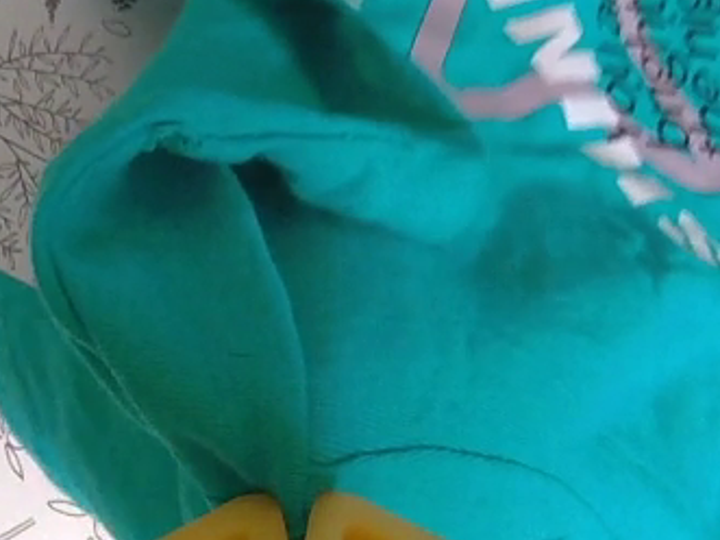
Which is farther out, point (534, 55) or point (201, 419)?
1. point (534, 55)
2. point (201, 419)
1

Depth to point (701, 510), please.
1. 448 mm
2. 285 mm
2

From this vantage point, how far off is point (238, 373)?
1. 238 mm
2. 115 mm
2

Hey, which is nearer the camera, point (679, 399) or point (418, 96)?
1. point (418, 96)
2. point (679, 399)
1

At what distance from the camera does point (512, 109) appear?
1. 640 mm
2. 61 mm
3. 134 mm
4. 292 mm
4

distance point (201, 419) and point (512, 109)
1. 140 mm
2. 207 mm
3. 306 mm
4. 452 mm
2

